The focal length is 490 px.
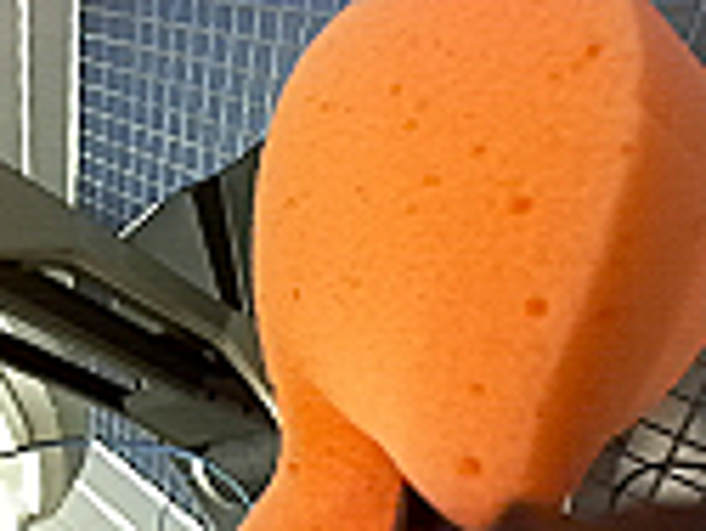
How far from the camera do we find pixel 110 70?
105.4 cm

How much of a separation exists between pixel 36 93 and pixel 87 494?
3.161 ft

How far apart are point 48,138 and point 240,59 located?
559 millimetres

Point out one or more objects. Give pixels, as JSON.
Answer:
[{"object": "sponge", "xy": [499, 240]}]

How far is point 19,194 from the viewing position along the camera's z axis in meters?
0.31

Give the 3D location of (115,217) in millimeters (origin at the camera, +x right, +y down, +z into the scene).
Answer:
(-539, -109, 1133)

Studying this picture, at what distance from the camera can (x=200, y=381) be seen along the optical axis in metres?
0.38

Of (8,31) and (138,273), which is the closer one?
(138,273)

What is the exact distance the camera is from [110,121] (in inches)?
42.72

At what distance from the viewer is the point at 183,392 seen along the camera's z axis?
0.36m

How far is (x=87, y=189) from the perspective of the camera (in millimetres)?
1177

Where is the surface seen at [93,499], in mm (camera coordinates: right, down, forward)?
(-650, 587, 1238)

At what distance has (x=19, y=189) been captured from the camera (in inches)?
12.21

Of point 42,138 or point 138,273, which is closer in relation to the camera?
point 138,273

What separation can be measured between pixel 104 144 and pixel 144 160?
0.454 ft

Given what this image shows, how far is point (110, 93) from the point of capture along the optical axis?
3.502ft

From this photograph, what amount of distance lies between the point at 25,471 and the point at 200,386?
0.51 meters

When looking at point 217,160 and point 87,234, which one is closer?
point 87,234
